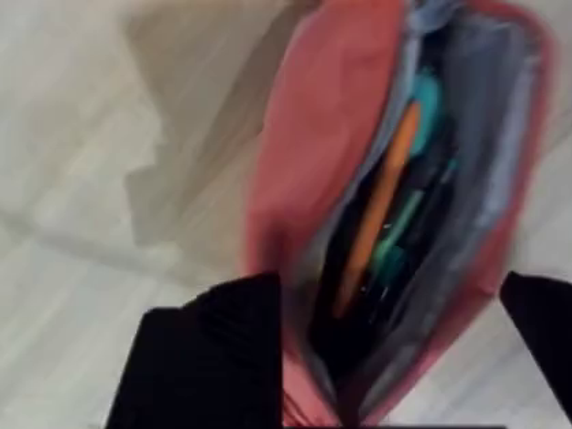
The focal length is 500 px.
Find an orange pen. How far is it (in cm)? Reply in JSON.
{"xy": [395, 161], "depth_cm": 22.3}
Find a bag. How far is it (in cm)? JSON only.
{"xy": [363, 41], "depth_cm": 17.6}
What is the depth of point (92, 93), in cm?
22.8
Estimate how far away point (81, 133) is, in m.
0.234
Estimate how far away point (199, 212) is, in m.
0.263
